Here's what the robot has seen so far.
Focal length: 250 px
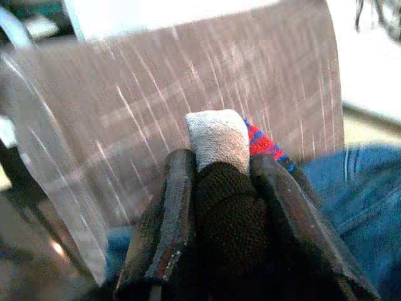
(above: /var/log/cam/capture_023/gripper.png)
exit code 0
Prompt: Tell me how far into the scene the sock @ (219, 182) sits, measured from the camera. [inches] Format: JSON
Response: {"estimate_in": 2.8}

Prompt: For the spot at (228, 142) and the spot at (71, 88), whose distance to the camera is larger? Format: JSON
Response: {"estimate": "spot at (71, 88)"}

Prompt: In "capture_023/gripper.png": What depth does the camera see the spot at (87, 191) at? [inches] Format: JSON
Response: {"estimate_in": 6.6}

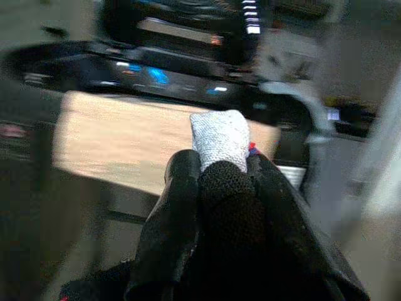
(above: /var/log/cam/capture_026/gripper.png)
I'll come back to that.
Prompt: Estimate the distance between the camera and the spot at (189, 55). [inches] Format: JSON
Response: {"estimate_in": 25.8}

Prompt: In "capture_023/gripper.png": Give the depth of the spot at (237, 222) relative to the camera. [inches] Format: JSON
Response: {"estimate_in": 2.5}

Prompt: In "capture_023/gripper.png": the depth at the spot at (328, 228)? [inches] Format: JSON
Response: {"estimate_in": 2.3}

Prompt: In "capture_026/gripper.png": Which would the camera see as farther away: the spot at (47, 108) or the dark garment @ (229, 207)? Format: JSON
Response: {"estimate": "spot at (47, 108)"}

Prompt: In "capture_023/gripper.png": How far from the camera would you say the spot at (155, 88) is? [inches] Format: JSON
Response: {"estimate_in": 7.8}

